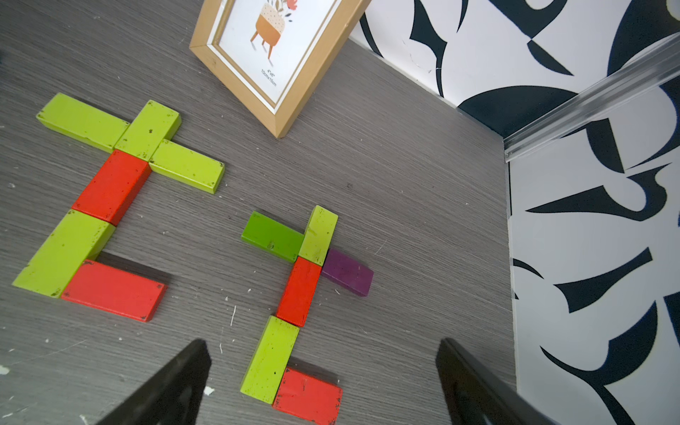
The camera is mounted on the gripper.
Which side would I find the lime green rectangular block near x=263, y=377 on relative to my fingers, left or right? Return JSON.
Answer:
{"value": "left"}
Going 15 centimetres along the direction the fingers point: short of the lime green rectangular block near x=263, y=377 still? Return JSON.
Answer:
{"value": false}
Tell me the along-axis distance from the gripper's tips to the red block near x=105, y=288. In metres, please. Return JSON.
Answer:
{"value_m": 0.079}
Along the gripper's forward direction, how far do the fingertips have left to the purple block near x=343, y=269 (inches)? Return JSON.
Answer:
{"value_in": 5.8}
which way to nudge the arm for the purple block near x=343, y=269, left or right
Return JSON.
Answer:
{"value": "right"}
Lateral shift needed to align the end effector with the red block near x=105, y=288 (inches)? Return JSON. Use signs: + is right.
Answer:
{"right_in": -6.9}
